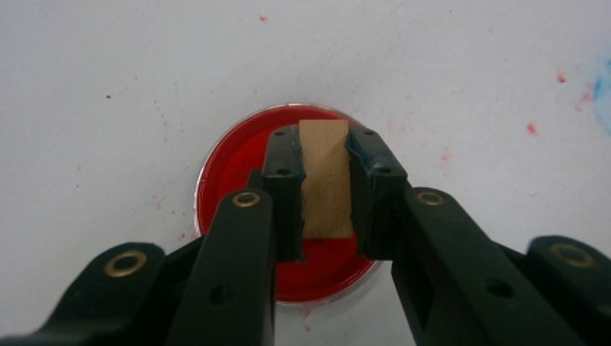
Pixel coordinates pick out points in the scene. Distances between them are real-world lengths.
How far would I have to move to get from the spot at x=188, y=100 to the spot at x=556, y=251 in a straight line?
5.7 inches
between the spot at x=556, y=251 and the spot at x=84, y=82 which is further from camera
the spot at x=84, y=82
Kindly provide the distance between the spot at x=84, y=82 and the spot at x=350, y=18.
5.3 inches
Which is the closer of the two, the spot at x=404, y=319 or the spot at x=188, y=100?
the spot at x=404, y=319
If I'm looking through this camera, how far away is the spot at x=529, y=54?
5.7 inches
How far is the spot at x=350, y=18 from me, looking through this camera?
6.0 inches
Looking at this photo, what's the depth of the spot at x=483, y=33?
5.8 inches
